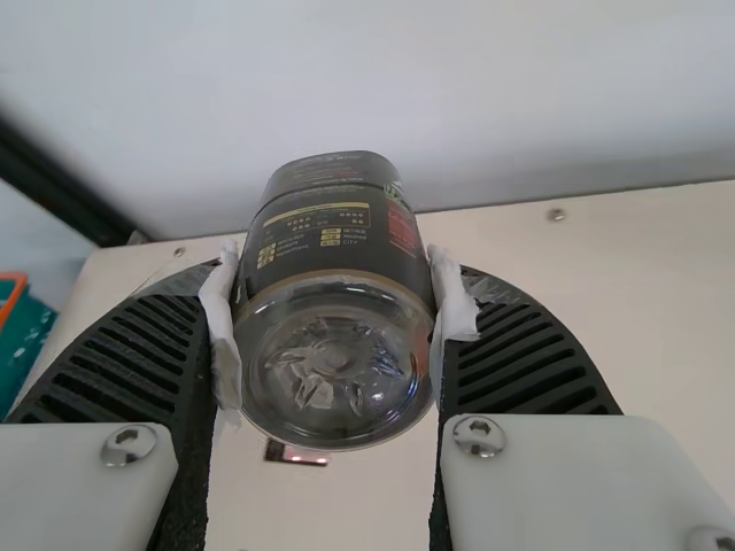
Prompt: Camera-wise, the spot at pixel 256,269 or the teal basket at 22,344, which is closer? Answer in JSON.
Response: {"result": "spot at pixel 256,269"}

Prompt: Looking at this photo, what's the depth of the spot at pixel 515,401 in inches? Answer in JSON.
Response: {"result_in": 3.0}

Prompt: Find the distance between the spot at pixel 48,323 and the camera. Measure in inches. Answer in JSON.
Response: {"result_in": 23.3}

Prompt: Of the spot at pixel 526,46 and the spot at pixel 378,335, which has the smaller depth? Answer in JSON.
Response: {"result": "spot at pixel 378,335"}

Prompt: What is the depth value of the spot at pixel 155,60 in inches? Answer in JSON.
Response: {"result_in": 16.1}

Prompt: I need the actual distance from the spot at pixel 256,269 to the teal basket at 22,344, not the on-screen one. Measure in inches. Answer in JSON.
Response: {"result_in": 23.9}

Prompt: Tell me how far into the scene the spot at pixel 206,99 sits, measured from the camera. Measure in inches. Answer in JSON.
Response: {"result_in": 17.3}

Prompt: Measure how far the spot at pixel 206,99 and the spot at pixel 515,401 are from each other. Measure in inches. Answer in JSON.
Response: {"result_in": 17.7}

